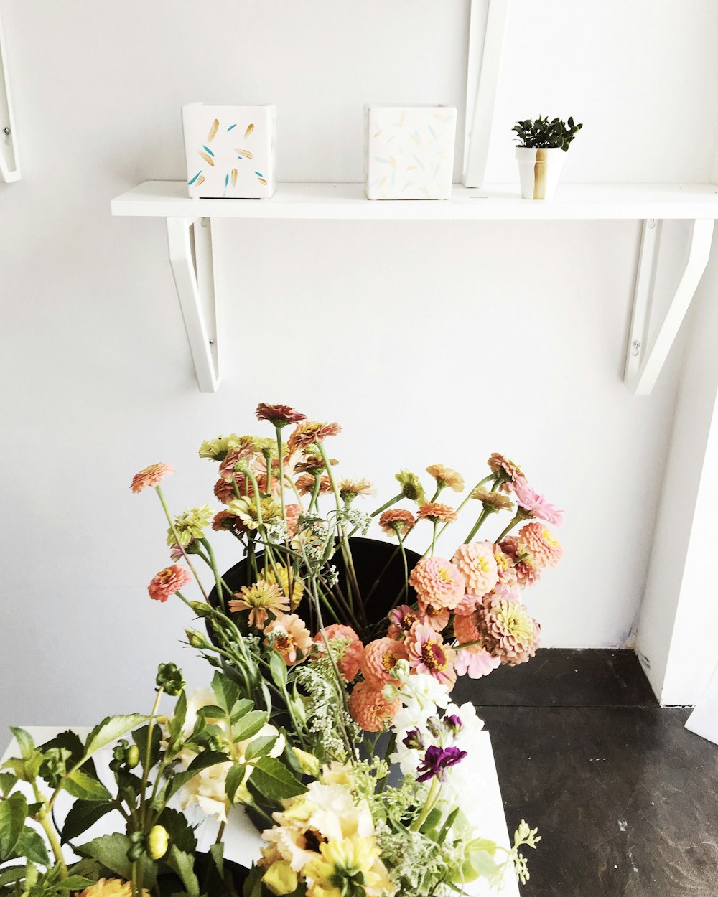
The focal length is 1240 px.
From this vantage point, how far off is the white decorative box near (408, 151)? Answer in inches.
64.5 in
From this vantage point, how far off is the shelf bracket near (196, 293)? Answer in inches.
67.5 in
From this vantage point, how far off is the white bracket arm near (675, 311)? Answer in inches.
70.4 in
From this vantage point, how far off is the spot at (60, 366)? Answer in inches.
76.1 in
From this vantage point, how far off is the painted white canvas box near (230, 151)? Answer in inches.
64.3 in
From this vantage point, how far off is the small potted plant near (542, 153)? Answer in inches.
65.4 in
